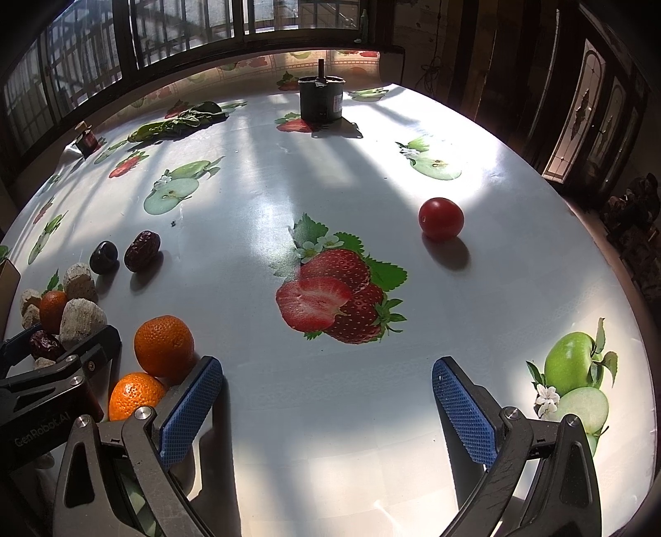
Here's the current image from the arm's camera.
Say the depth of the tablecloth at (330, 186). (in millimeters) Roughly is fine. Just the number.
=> 192
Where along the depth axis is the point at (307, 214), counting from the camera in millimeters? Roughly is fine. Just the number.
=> 172
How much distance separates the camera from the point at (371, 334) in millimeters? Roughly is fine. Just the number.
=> 122
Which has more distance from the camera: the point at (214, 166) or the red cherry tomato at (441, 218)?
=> point at (214, 166)
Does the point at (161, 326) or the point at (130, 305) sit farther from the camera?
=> point at (130, 305)
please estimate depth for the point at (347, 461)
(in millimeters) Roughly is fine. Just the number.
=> 88
